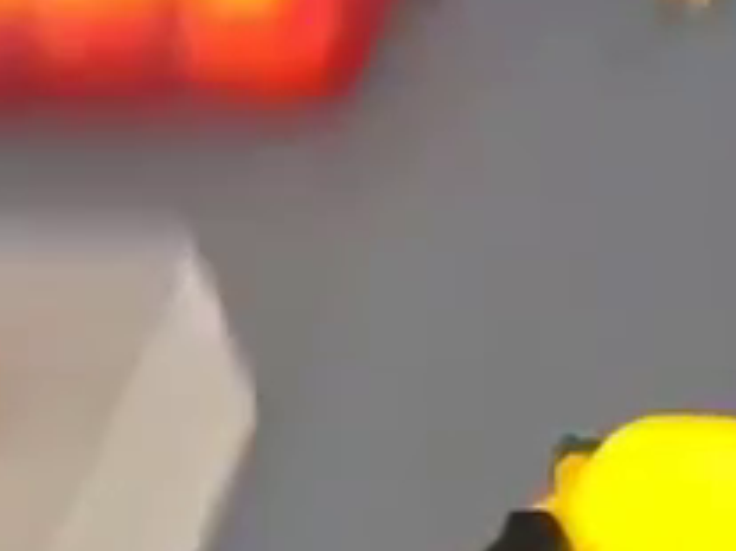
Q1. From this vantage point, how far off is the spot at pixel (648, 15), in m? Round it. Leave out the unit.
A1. 0.50

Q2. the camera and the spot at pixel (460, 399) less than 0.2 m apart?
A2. no

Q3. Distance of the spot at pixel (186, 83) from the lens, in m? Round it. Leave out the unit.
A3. 0.54

